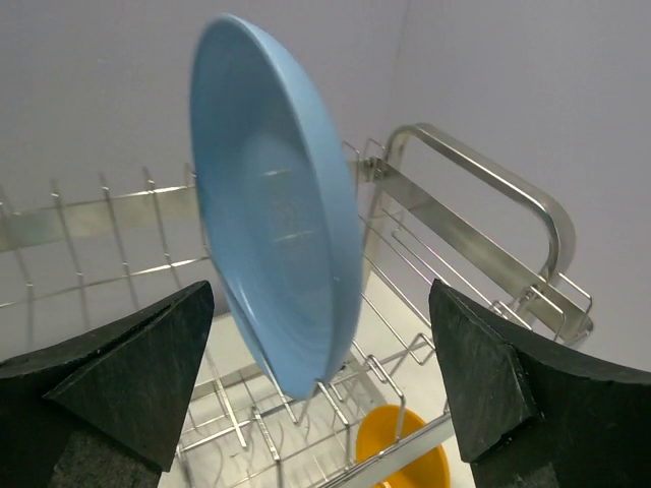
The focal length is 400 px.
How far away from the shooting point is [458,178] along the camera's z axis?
0.60m

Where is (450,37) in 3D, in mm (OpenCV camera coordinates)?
(160, -282, 545)

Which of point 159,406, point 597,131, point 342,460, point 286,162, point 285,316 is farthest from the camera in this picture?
point 342,460

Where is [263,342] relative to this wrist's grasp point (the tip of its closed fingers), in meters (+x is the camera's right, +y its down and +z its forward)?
(-0.040, 0.046, 0.110)

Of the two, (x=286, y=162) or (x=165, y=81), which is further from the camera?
(x=165, y=81)

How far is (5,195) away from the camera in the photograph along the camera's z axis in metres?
0.44

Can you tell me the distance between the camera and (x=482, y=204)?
0.57m

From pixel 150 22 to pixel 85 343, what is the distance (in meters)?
0.45

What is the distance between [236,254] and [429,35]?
0.47 metres

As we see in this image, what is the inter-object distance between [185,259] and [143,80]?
275 mm

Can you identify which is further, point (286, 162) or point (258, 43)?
point (286, 162)

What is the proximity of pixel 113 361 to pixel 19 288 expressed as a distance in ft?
1.81

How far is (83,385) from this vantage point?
7.4 centimetres

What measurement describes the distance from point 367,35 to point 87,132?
397 mm

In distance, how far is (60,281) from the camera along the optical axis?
530mm

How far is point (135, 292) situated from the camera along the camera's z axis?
1.997 ft

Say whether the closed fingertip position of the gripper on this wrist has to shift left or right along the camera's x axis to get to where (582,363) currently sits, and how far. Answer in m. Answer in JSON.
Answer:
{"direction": "right", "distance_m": 0.053}

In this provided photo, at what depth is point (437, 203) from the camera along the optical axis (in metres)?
0.36

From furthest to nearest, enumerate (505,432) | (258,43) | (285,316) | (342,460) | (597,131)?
(342,460), (597,131), (285,316), (258,43), (505,432)

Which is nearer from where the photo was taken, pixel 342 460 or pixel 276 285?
pixel 276 285

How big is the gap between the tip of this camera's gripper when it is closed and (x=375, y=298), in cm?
63.8

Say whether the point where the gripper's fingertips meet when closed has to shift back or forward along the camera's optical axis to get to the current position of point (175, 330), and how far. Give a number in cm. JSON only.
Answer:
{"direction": "back", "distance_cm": 3.3}

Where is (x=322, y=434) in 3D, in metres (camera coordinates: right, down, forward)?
(-0.014, 0.260, 0.536)

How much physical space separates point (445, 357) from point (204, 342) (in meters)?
0.08

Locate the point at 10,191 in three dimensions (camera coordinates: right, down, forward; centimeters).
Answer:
(-35.9, -5.6, 44.0)

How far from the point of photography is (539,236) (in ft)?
1.68

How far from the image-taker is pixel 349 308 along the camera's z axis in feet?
0.51
